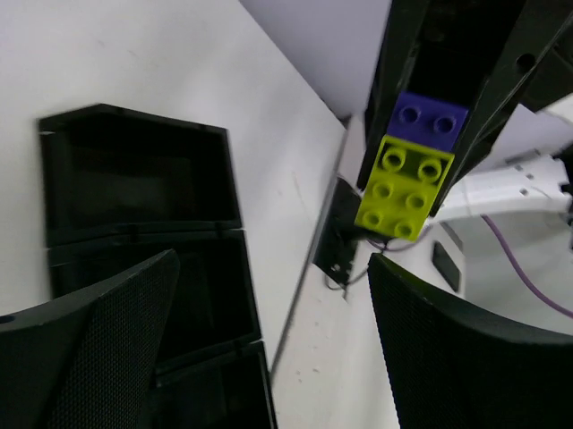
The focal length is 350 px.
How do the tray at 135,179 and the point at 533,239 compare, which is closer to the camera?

tray at 135,179

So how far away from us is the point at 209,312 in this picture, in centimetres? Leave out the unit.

41.6

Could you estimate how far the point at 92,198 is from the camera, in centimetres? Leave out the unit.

35.8

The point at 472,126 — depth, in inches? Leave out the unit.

6.4

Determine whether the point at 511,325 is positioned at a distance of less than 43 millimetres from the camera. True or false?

False

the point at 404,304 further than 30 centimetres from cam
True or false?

False

